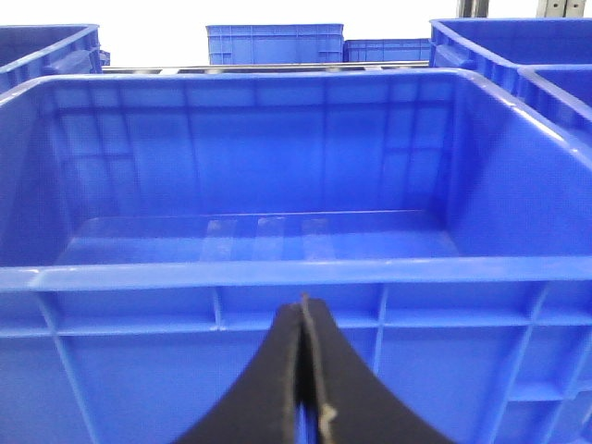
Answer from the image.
viewer distance to the point at (201, 241): 48.0 centimetres
the box at (277, 275) z distance from camera: 17.8 centimetres
estimated depth of the point at (520, 48): 73.5 centimetres
spatial distance the point at (520, 48) to the box at (277, 275): 72.7 centimetres
sensor-to-point at (402, 161) distance: 49.2 centimetres
the point at (74, 163) observed depth: 48.1 centimetres
